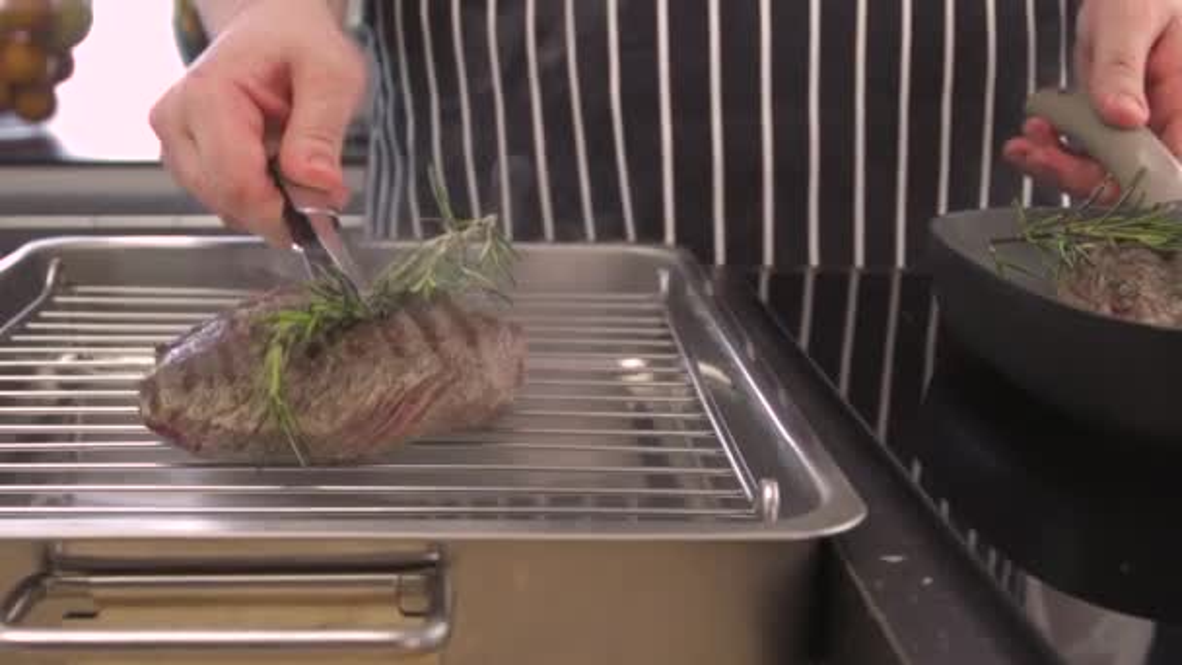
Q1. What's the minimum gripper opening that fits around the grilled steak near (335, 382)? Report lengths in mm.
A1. I'd estimate 85 mm.

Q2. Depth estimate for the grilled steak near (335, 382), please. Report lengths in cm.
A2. The grilled steak near (335, 382) sits about 96.8 cm away.

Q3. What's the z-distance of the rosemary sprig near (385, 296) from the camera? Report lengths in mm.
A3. Estimated at 1026 mm.

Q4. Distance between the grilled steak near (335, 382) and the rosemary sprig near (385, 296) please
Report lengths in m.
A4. approx 0.074 m

